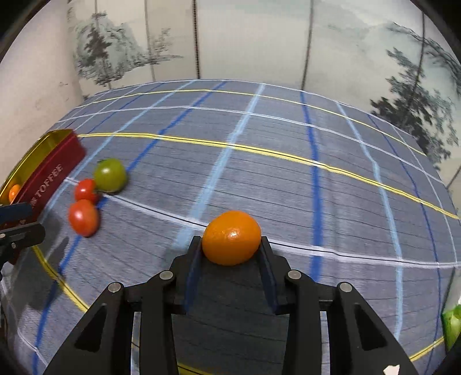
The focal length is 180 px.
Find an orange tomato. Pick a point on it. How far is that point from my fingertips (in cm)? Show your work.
Where the fingertips would meet: at (230, 244), depth ≈ 12.9 cm
Orange tomato: at (231, 237), depth ≈ 9.9 cm
Ahead = object depth - fingertip depth = 9.9 - 12.9 = -3.0 cm
Right of the fingertips ≈ 0.0 cm
Down from the fingertips ≈ -1.3 cm
Straight-line distance = sqrt(ahead^2 + right^2 + down^2) = sqrt((-3.0)^2 + 0.0^2 + (-1.3)^2) = 3.3 cm
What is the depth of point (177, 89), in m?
0.386
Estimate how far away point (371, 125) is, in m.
0.296
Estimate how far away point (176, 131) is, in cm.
23.7
